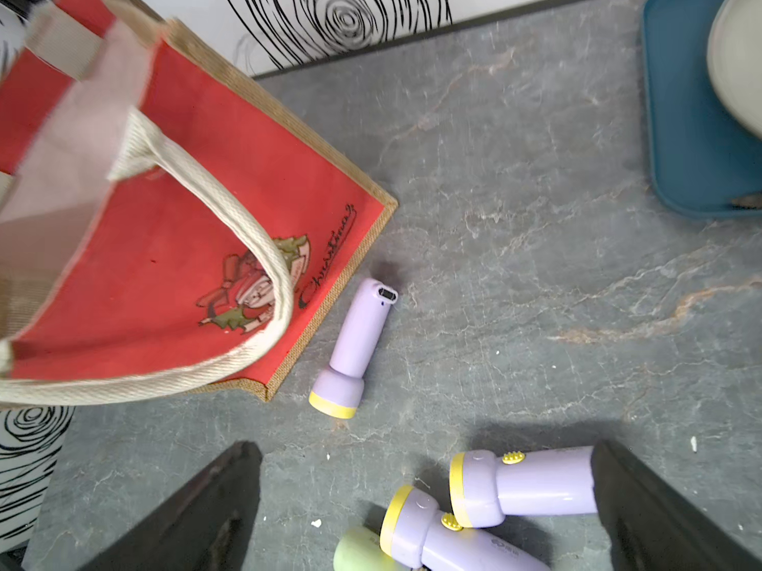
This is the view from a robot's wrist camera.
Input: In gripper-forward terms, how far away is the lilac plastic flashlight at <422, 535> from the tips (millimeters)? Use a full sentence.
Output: The along-axis distance from the fingertips to the lilac plastic flashlight at <422, 535> works out to 79 mm.
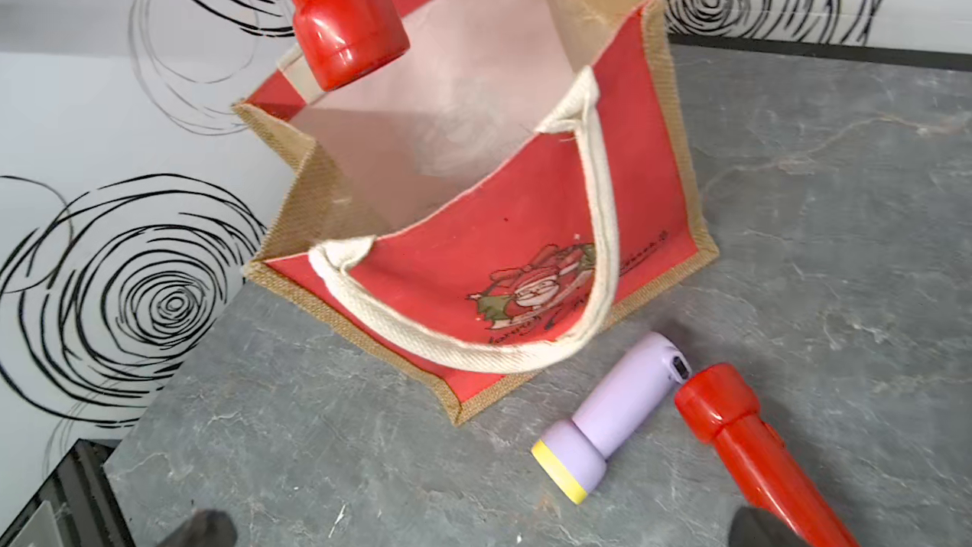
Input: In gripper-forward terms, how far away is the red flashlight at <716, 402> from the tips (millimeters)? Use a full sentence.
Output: The along-axis distance from the fingertips to the red flashlight at <716, 402> works out to 182 mm.
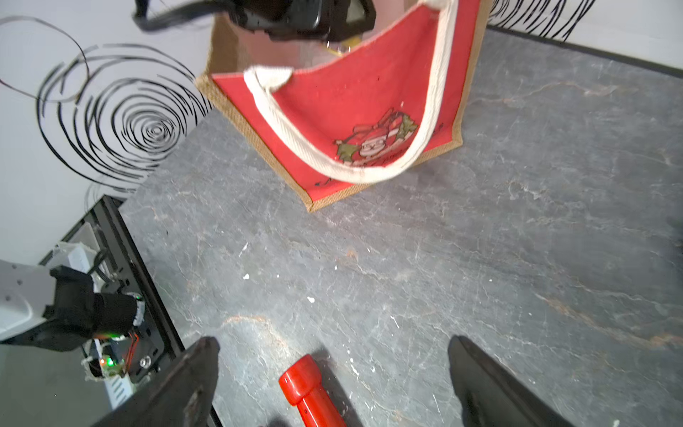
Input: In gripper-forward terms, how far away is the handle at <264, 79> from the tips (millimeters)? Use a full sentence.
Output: The along-axis distance from the fingertips to the handle at <264, 79> works out to 125 mm.
